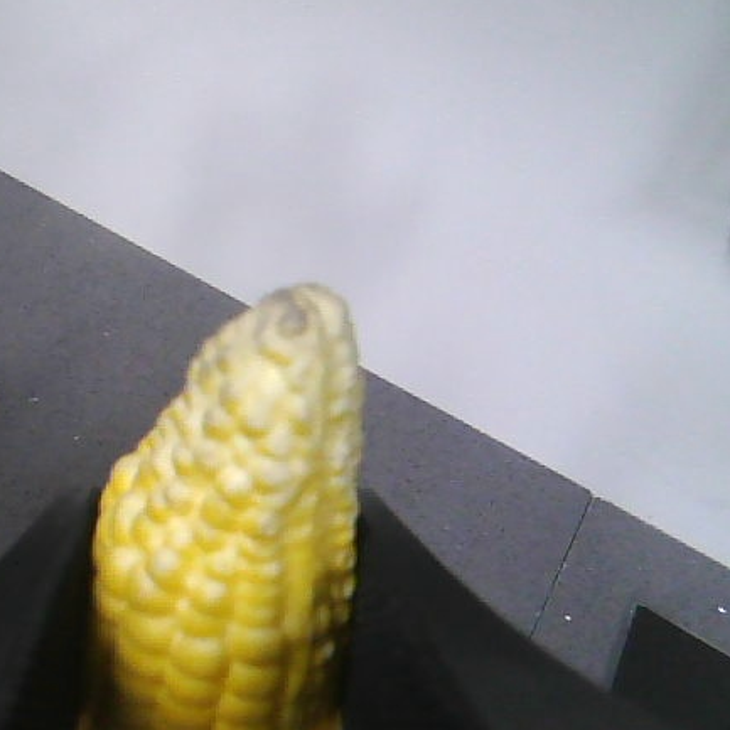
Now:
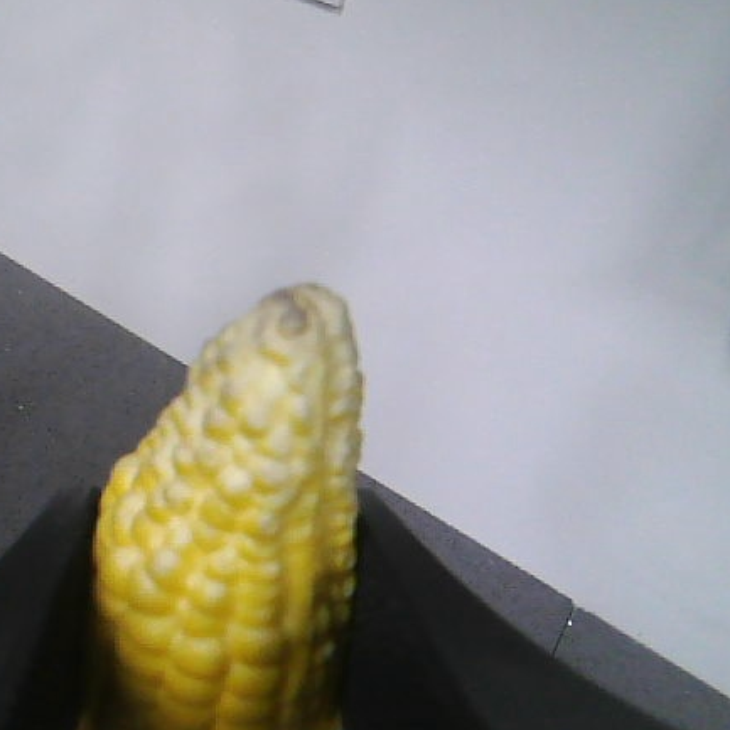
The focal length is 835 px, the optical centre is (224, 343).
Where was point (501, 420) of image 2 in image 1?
[530, 334]
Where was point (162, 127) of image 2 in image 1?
[229, 88]
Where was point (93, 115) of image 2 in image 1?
[164, 79]
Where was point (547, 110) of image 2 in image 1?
[574, 61]
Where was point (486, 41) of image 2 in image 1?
[522, 4]
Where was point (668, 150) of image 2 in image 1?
[675, 92]
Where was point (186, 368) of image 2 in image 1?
[243, 306]
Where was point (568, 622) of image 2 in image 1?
[587, 512]
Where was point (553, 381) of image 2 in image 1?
[577, 297]
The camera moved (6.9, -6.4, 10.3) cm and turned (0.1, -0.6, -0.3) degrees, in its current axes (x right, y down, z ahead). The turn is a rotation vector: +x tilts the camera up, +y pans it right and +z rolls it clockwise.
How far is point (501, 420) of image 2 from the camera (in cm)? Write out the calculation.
Same point in image 1: (530, 334)
Lens distortion: small
With the camera's turn undone = (530, 334) rotated by (-0.1, 0.6, 0.3) degrees = (540, 337)
Shift in y = 337 - 420 = -83 px
Pixels from centre = 337 - 343 = -6 px
Depth = (focal length * move down - pixels from centre * move ahead) / shift = (835 * (-6.4) - (-6) * 10.3) / (-83) = (-5344 - (-61.8)) / (-83) = -5282.2 / (-83) = 63.6 cm
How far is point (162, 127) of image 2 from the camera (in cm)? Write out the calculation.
Same point in image 1: (229, 88)
Lens distortion: small
With the camera's turn undone = (229, 88) rotated by (-0.1, 0.6, 0.3) degrees = (239, 90)
Shift in x = 239 - 162 = 77 px
Pixels from centre = 239 - 224 = 15 px
Depth = (focal length * move right - pixels from centre * move ahead) / shift = (835 * 6.9 - 15 * 10.3) / 77 = (5761.5 - 154.5) / 77 = 5607 / 77 = 72.8 cm
